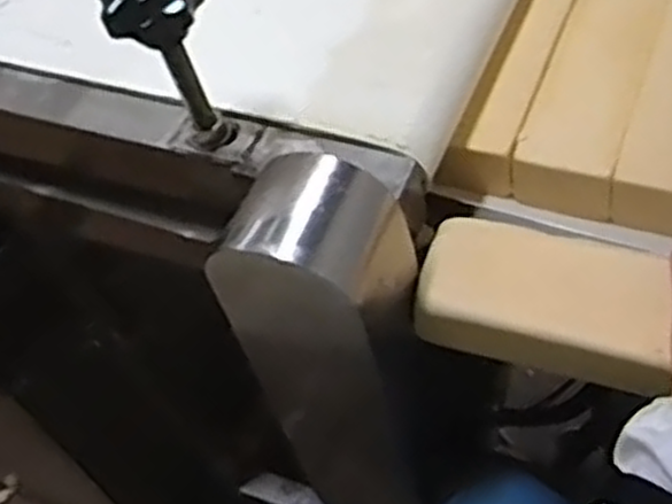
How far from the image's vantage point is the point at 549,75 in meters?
0.688

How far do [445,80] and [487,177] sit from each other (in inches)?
3.53

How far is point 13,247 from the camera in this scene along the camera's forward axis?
93.5cm

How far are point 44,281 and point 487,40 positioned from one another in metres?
0.543

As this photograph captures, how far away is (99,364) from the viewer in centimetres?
105.6

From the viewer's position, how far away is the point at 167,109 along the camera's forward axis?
25.56 inches

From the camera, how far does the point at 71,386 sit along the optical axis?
1055 millimetres

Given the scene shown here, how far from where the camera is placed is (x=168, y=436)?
116.7 centimetres

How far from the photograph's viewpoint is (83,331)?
1.018 metres

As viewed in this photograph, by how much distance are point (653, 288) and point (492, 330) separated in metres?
0.105

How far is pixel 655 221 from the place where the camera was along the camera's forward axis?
631 mm

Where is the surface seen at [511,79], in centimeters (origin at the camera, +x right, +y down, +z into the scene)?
(14.0, -13.7, 68.3)

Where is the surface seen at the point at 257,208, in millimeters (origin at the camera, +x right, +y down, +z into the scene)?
(-43, -26, 526)

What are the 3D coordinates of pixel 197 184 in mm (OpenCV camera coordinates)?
(-96, -50, 649)

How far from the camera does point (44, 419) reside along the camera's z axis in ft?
3.551

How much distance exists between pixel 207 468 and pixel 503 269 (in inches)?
30.15
